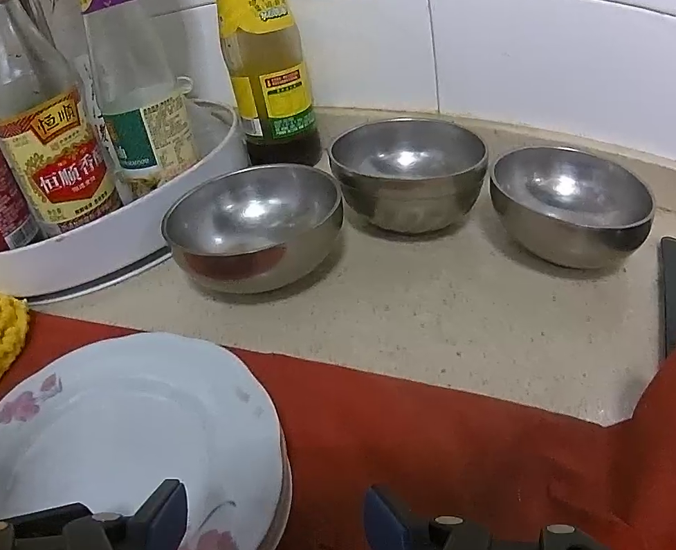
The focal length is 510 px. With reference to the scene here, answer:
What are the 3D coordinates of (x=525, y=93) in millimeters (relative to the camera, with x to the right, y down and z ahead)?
(166, -163, 414)

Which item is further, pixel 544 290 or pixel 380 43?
pixel 380 43

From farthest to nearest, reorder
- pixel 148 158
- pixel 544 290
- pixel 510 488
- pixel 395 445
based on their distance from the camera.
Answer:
pixel 148 158
pixel 544 290
pixel 395 445
pixel 510 488

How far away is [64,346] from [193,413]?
0.151 meters

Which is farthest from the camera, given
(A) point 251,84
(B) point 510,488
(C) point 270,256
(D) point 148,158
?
(A) point 251,84

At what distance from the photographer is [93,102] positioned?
0.358 m

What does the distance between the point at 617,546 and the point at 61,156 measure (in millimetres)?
375

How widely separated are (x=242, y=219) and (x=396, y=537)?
0.973 ft

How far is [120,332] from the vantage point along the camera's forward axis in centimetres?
32.3

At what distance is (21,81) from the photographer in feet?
0.901

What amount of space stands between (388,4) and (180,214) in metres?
0.266

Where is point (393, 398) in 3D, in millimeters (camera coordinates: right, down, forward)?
(28, 60, 249)

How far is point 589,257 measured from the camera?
11.65 inches

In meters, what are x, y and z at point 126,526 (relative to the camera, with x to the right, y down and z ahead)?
(-0.044, 0.052, 0.092)

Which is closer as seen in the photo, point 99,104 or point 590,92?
point 99,104

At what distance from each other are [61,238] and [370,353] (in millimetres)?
230

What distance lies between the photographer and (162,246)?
0.379 m

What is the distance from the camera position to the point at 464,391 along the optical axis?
0.851ft

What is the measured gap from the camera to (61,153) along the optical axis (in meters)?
0.309

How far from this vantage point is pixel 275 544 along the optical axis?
0.177 m

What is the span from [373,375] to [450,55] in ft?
1.006

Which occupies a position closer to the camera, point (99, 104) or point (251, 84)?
point (99, 104)

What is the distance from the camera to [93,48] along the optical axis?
31.1cm
